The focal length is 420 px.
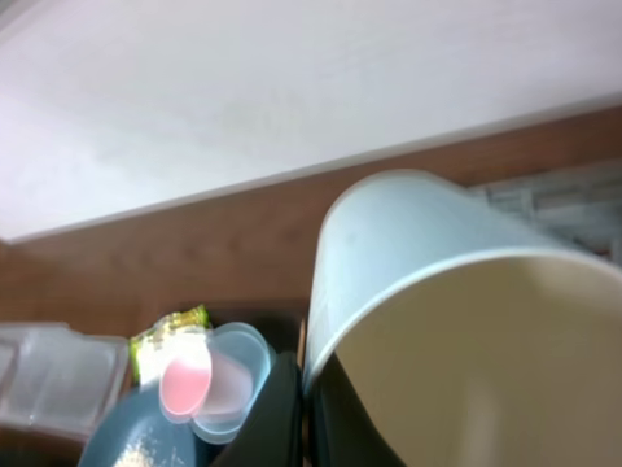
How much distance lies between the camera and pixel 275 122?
54.3 centimetres

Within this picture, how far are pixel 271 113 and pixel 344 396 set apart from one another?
19.46 inches

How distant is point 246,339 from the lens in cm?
48.6

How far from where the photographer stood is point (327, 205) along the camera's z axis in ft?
1.916

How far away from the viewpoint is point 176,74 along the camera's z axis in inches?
19.20

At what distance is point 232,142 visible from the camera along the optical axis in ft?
1.931

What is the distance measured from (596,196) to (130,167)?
2.058ft

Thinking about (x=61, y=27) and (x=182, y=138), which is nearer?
(x=61, y=27)

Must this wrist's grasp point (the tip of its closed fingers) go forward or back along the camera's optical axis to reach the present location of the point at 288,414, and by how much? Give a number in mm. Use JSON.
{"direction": "back", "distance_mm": 30}

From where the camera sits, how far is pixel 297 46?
0.435 m

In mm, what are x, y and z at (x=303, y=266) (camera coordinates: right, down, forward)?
(-10, 43, 553)

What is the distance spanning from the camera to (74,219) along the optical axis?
88.5 cm

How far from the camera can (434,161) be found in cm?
53.5

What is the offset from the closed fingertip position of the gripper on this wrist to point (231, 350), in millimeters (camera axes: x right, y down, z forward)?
(-91, 104, 398)

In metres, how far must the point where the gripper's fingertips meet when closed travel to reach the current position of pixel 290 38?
0.408

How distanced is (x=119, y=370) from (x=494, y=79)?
0.633 meters

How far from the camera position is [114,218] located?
84.5cm

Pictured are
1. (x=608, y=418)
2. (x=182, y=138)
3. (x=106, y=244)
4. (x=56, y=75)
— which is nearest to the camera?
(x=608, y=418)

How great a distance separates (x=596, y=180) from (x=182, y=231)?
0.590 m

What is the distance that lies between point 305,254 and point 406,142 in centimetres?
19.7

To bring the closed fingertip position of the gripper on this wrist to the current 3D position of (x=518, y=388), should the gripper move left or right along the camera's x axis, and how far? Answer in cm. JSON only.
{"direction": "right", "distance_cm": 6.7}

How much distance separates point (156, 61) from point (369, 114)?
25.7 centimetres

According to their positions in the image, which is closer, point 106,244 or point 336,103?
point 336,103

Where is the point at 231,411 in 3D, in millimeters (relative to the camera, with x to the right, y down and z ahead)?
(-87, 195, 457)

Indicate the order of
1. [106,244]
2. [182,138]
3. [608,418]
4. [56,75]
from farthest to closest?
[106,244]
[182,138]
[56,75]
[608,418]

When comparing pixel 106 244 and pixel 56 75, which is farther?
pixel 106 244

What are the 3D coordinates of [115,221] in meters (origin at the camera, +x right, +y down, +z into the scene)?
(-0.395, -0.025, 0.837)
